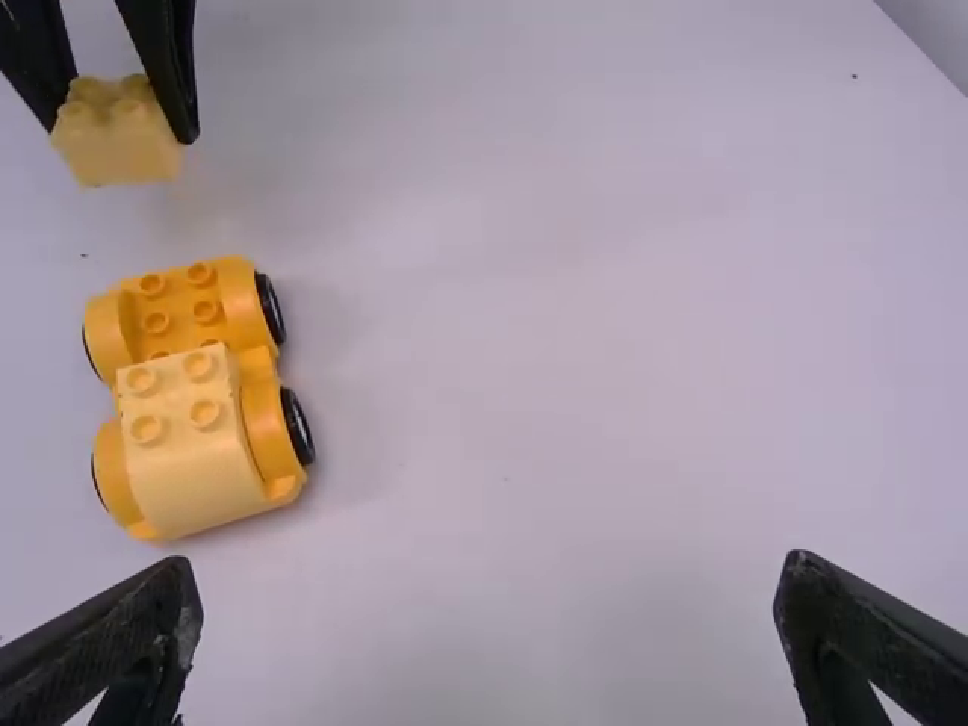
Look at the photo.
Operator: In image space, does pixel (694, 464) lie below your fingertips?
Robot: no
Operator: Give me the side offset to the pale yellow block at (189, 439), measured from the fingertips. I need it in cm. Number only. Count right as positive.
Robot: -8.5
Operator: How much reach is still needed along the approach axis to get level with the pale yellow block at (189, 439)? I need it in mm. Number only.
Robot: 72
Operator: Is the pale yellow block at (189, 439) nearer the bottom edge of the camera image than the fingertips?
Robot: no
